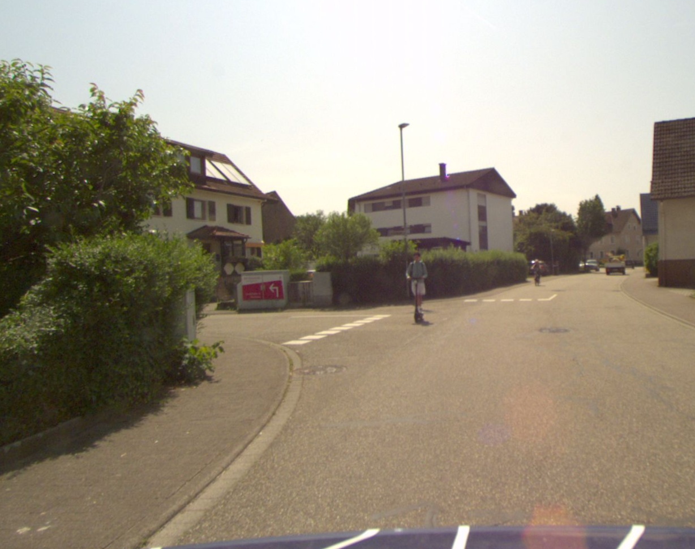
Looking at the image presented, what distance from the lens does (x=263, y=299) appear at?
76.6ft

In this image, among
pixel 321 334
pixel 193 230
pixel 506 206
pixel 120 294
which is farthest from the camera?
pixel 506 206

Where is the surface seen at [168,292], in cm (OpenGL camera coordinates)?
(-203, -22, -690)

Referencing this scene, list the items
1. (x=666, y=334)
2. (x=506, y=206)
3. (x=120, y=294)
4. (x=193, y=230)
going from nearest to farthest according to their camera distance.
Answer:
1. (x=120, y=294)
2. (x=666, y=334)
3. (x=193, y=230)
4. (x=506, y=206)

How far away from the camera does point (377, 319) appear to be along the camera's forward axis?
16.2m

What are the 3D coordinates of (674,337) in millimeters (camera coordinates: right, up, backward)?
(6812, -1316, -9518)

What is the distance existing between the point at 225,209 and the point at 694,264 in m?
28.4

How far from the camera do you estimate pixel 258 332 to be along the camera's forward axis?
15194mm

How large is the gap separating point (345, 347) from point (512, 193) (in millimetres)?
49675

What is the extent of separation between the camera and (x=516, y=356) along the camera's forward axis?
876 centimetres

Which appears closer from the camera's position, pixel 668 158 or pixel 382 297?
pixel 382 297

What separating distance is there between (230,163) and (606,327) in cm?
3528

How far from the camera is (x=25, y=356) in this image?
5.07 m

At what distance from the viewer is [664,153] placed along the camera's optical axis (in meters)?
24.2

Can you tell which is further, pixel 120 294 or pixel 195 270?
pixel 195 270

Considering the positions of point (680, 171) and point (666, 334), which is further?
point (680, 171)

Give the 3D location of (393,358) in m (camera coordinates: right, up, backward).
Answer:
(0.91, -1.52, -9.38)

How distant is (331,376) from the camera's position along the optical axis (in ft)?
27.3

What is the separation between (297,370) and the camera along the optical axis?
890cm

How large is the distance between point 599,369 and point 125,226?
26.6ft

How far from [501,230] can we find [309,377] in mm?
49454

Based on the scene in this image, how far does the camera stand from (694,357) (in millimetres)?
7421

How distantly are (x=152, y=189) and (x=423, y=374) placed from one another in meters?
5.24
